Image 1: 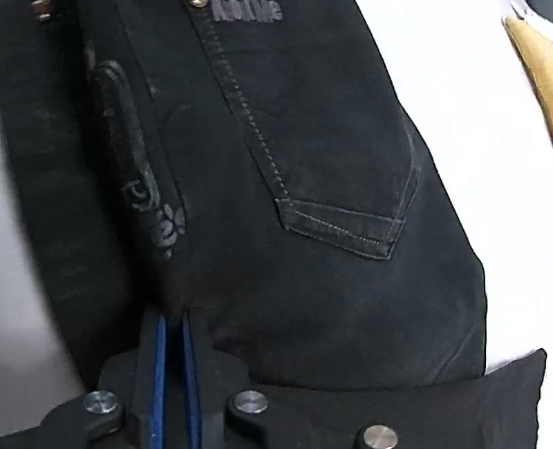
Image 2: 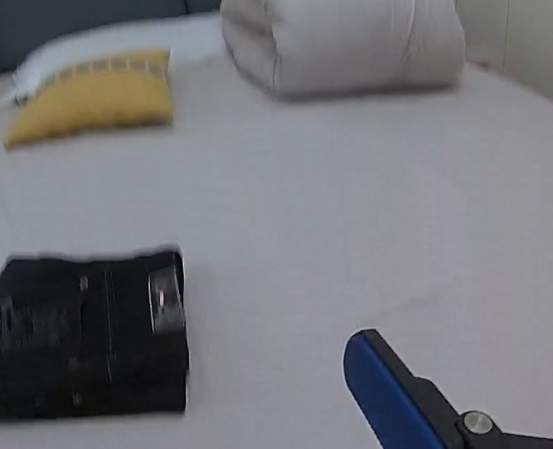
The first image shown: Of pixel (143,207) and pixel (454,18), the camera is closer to pixel (143,207).
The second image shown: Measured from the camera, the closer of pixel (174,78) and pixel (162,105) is pixel (162,105).
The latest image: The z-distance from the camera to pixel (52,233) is 800 mm.
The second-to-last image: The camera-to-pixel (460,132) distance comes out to 426 mm.
